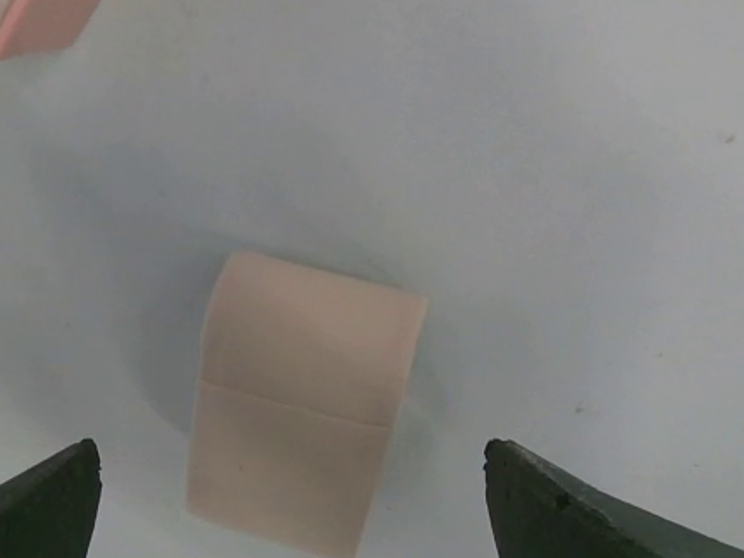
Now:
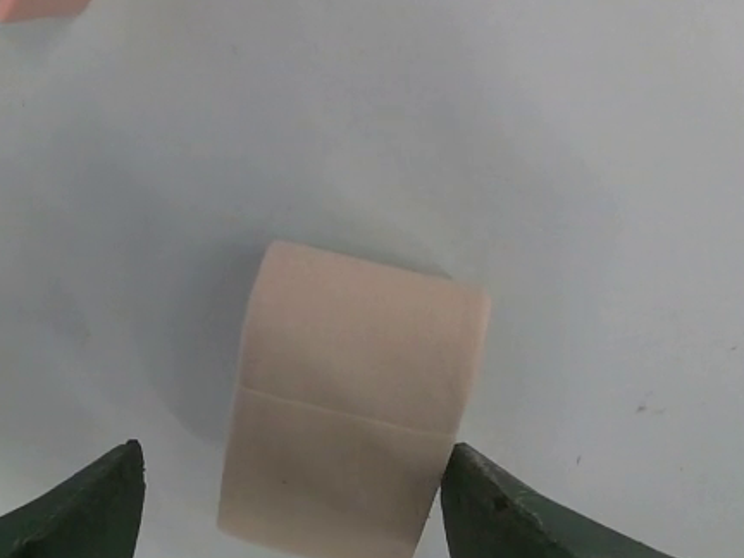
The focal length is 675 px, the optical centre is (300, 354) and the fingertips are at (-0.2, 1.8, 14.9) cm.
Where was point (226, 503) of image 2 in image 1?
[192, 487]
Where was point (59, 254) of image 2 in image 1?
[48, 260]
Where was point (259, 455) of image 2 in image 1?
[220, 443]
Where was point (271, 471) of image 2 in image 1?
[231, 457]
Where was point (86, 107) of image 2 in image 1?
[75, 129]
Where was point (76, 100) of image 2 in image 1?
[66, 123]
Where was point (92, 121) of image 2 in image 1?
[80, 142]
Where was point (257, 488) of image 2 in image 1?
[219, 473]
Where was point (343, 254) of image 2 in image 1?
[300, 262]
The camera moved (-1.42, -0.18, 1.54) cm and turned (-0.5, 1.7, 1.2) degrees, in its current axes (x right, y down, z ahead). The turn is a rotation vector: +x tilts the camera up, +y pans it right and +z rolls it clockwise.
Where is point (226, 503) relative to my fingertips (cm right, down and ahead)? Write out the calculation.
Match in image 1: (192, 487)
Lens distortion: small
Without the rotation = (192, 487) rotated by (0.5, -1.7, -1.2) degrees = (174, 484)
Parallax in x = 174 - 226 = -52 px
Pixels from centre = 174 - 300 = -126 px
Depth = (focal length * move right - pixels from centre * move ahead) / parallax = (675 * (-1.42) - (-126) * 1.54) / (-52) = (-958.5 - (-194.04)) / (-52) = -764.46 / (-52) = 14.7 cm
Right of the camera = (x - centre x) * depth / focal length = (226 - 300) * 14.7 / 675 = -1.6 cm
Down from the camera = (y - centre y) * depth / focal length = (503 - 354) * 14.7 / 675 = 3.2 cm
From the fingertips = (right, down, depth) - fingertips = (-1.6, 3.2, 14.7) - (-0.2, 1.8, 14.9) = (-1.4, 1.4, -0.2) cm
Between the fingers? yes
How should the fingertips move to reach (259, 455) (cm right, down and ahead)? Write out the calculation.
Match in image 1: (220, 443)
Lens distortion: small
Without the rotation = (220, 443) rotated by (0.5, -1.7, -1.2) degrees = (202, 439)
Parallax in x = 202 - 259 = -57 px
Pixels from centre = 202 - 300 = -98 px
Depth = (focal length * move right - pixels from centre * move ahead) / parallax = (675 * (-1.42) - (-98) * 1.54) / (-57) = (-958.5 - (-150.92)) / (-57) = -807.58 / (-57) = 14.2 cm
Right of the camera = (x - centre x) * depth / focal length = (259 - 300) * 14.2 / 675 = -0.9 cm
Down from the camera = (y - centre y) * depth / focal length = (455 - 354) * 14.2 / 675 = 2.1 cm
From the fingertips = (right, down, depth) - fingertips = (-0.9, 2.1, 14.2) - (-0.2, 1.8, 14.9) = (-0.7, 0.3, -0.7) cm
Between the fingers? yes
